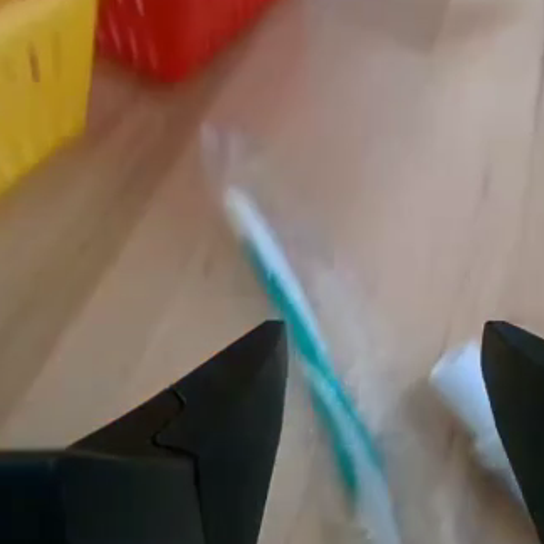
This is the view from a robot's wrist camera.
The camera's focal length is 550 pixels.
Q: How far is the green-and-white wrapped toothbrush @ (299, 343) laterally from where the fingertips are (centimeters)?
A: 2.1 to the left
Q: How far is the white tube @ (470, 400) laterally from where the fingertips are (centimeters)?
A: 2.4 to the right
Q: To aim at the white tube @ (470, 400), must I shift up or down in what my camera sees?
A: down
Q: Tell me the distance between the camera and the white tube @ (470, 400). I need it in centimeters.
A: 14.2
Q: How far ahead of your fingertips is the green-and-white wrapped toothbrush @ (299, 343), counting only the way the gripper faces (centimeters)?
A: 3.0
